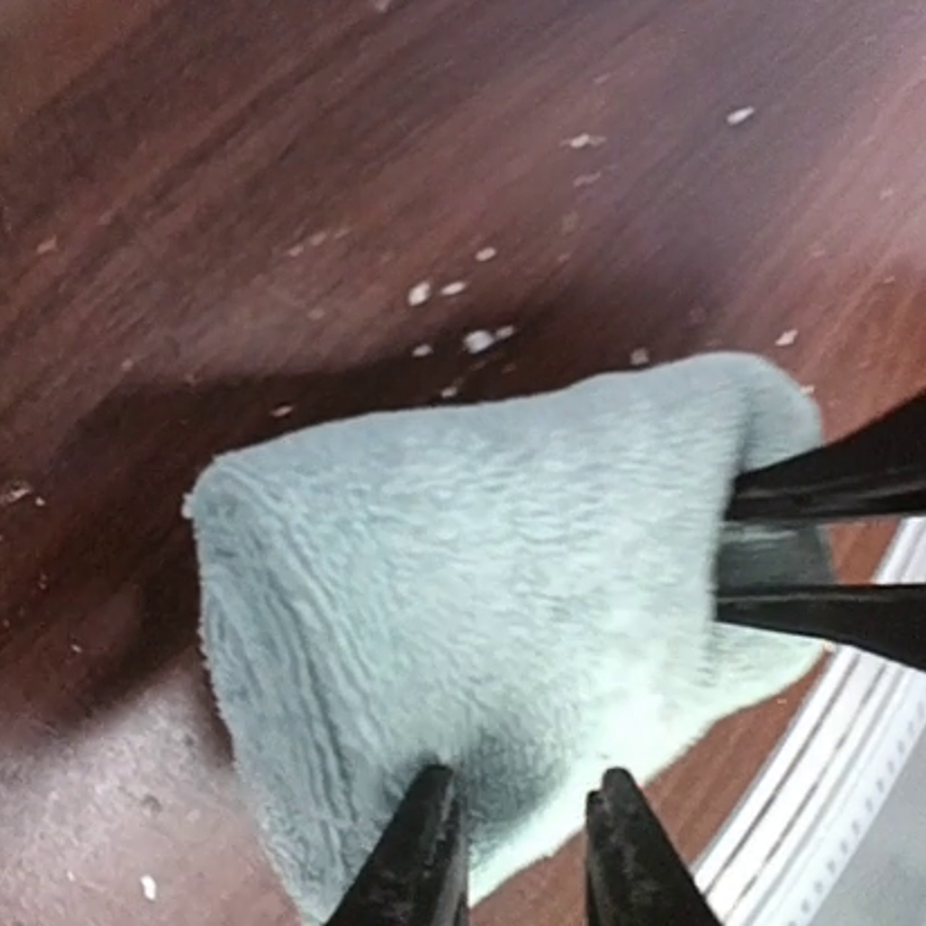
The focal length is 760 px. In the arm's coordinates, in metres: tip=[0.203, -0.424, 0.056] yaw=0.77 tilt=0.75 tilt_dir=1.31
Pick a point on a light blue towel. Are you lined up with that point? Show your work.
Light blue towel: at (466, 587)
Spot straight below the gripper: (509, 789)
Gap right in the image ≈ -0.001 m
Gap up in the image ≈ 0.029 m
Image right, in the arm's axes = (cos(yaw), sin(yaw)) = (cos(0.77), sin(0.77)) = (0.718, 0.696)
Image up, in the arm's axes = (-sin(yaw), cos(yaw)) = (-0.696, 0.718)
Move = gap right × image right + gap up × image up = -0.001 × (0.718, 0.696) + 0.029 × (-0.696, 0.718) = (-0.021, 0.020) m
Goal = tip + move = (0.203, -0.424) + (-0.021, 0.020) = (0.182, -0.404) m
Distance to move = √((-0.021)² + 0.020²) = 0.029 m
Lined up (within 0.02 m)? 0.029 ≥ 0.02, so no
